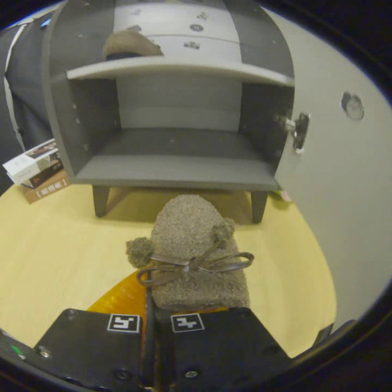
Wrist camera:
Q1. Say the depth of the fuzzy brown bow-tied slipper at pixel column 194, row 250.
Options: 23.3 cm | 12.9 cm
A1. 12.9 cm

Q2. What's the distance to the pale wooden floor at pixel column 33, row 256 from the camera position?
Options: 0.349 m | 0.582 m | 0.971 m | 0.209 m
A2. 0.209 m

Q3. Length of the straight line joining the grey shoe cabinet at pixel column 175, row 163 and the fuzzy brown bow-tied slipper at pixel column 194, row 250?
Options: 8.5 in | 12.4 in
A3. 8.5 in

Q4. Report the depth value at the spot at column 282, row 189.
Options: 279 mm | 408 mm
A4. 279 mm

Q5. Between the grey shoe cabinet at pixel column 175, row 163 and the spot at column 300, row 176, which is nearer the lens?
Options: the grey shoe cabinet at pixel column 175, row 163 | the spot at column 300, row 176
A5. the spot at column 300, row 176

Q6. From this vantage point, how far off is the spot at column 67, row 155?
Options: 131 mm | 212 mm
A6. 212 mm

